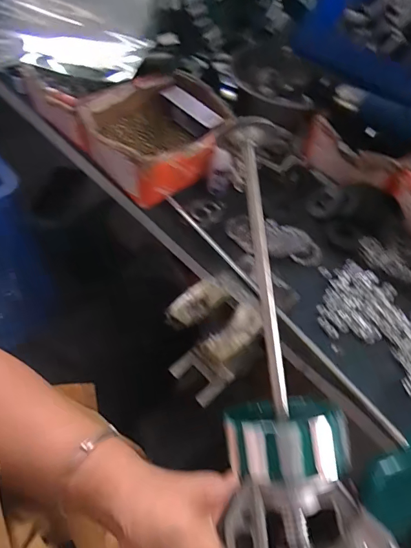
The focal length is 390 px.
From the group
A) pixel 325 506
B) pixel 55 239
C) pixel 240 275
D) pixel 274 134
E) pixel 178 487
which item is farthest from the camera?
pixel 55 239

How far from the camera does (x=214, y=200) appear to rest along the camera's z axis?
1.633 feet

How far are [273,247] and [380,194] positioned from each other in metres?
0.145

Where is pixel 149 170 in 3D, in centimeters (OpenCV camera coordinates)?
(-6.2, -11.4, 42.8)

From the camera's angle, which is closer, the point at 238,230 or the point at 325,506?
the point at 325,506

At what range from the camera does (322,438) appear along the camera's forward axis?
0.626ft

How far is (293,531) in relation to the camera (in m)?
0.206

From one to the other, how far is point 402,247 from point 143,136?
35.3 cm

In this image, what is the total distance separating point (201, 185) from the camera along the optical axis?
1.627 ft

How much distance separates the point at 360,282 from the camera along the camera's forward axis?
43.7cm

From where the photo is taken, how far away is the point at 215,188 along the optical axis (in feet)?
1.633

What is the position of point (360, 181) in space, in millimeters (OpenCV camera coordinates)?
(194, -115, 483)

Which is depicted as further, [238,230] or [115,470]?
[238,230]

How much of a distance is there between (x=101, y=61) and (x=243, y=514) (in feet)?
1.707

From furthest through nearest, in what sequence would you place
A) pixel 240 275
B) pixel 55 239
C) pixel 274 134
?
pixel 55 239, pixel 274 134, pixel 240 275

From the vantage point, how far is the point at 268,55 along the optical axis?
61.2 cm

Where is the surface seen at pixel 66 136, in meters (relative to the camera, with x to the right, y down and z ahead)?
(-0.181, -0.180, 0.507)

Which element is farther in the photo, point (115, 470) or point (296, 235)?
point (296, 235)

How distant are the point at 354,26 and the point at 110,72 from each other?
375mm

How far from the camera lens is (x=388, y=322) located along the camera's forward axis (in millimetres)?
409

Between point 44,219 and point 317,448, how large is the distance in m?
0.864

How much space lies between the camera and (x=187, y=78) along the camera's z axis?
500 mm

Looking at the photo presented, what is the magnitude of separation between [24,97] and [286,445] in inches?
22.84
